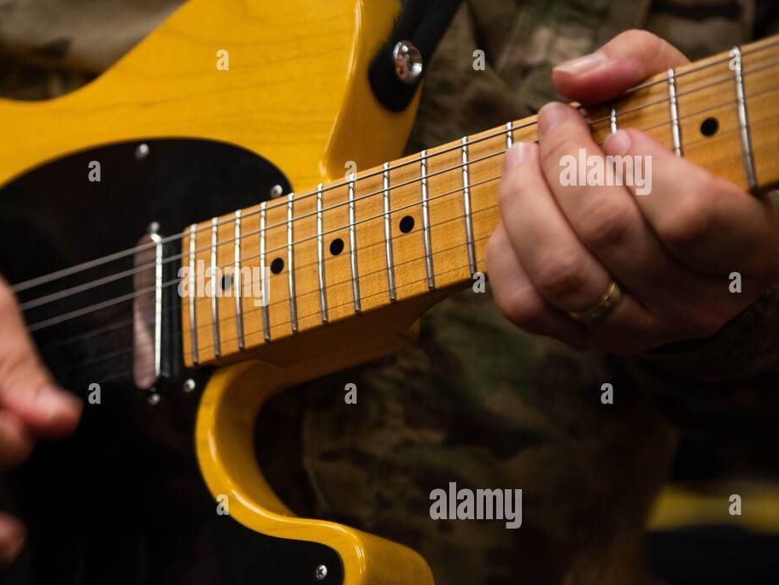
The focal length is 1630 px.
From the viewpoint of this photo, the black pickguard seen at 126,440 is 70.9 cm away.
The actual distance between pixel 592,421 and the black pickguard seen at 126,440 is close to 21.3 cm.
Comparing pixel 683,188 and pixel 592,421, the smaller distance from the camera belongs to pixel 683,188.
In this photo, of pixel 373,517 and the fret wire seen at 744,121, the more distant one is pixel 373,517.
